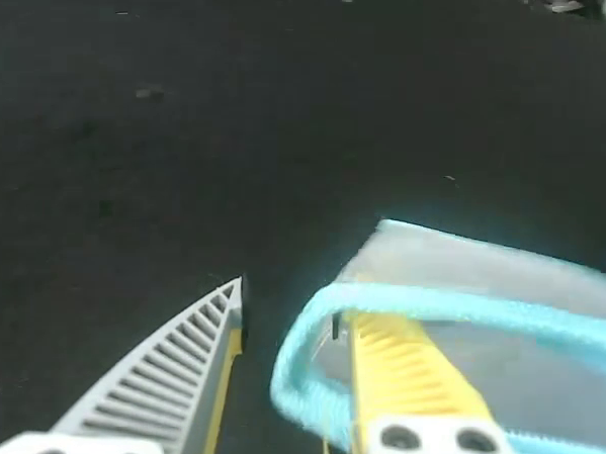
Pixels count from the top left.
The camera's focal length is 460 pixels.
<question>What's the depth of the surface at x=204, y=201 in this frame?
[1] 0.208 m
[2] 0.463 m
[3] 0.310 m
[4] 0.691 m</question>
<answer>3</answer>
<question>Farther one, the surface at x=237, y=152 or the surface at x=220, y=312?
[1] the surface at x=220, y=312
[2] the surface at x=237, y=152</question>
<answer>2</answer>
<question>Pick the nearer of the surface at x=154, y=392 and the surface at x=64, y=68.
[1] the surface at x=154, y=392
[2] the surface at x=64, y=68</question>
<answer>1</answer>
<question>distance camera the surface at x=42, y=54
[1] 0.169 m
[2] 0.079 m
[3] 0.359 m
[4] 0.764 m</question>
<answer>3</answer>
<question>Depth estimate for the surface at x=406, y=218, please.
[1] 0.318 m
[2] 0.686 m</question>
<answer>1</answer>
